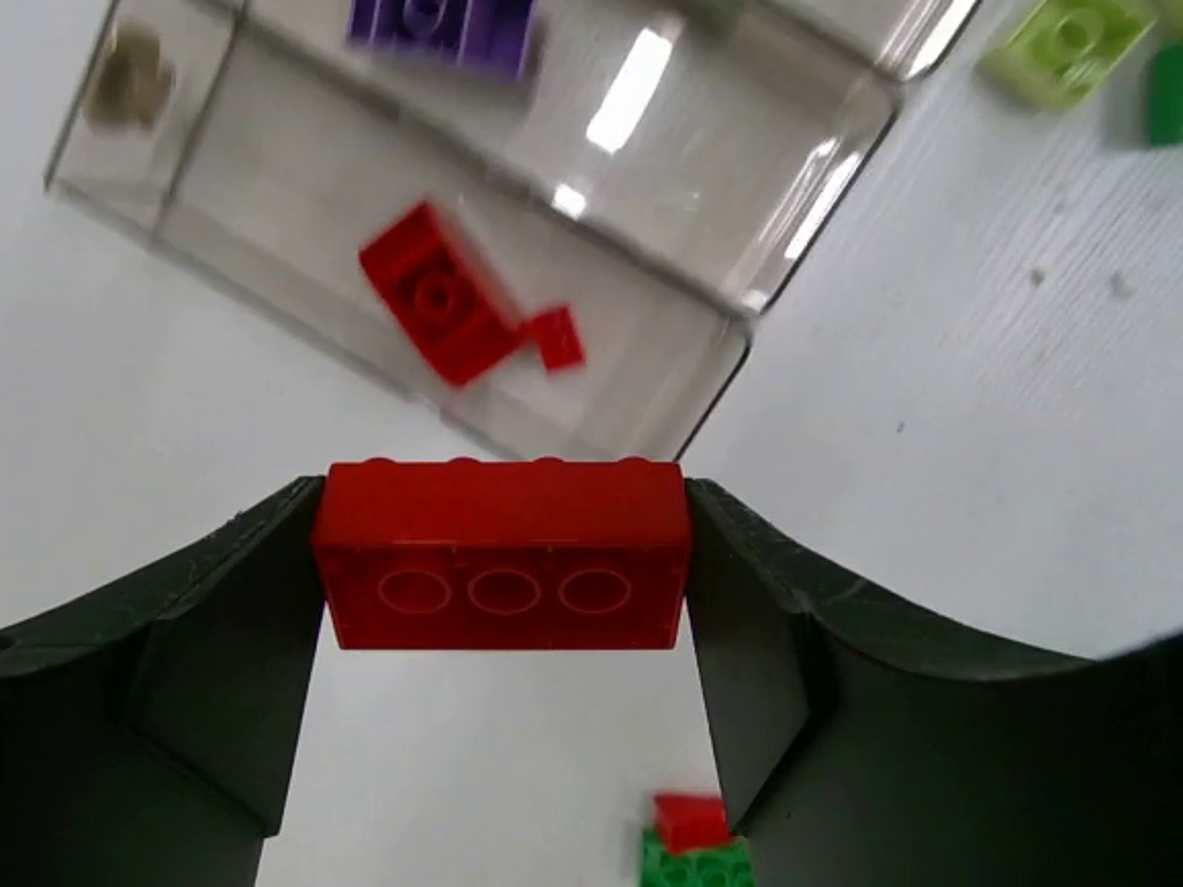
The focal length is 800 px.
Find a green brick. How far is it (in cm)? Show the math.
Location: (1085, 27)
Opposite edges: (1036, 10), (1106, 76)
Apparent span = sqrt((1106 - 1036)^2 + (76 - 10)^2) = 96 px
Actual span: about 3.0 cm
Distance from the camera = focal length * actual span / apparent span = 800 * 3.0 / 96 = 25.0 cm
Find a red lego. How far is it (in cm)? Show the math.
Location: (458, 554)
Opposite edges: (315, 554), (689, 554)
Apparent span = 689 - 315 = 374 px
Actual span: about 6.0 cm
Distance from the camera = focal length * actual span / apparent span = 800 * 6.0 / 374 = 12.8 cm
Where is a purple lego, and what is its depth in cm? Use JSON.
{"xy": [462, 13], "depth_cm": 25.8}
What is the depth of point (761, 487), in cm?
31.5
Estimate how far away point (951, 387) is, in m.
0.297
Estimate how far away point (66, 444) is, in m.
0.354
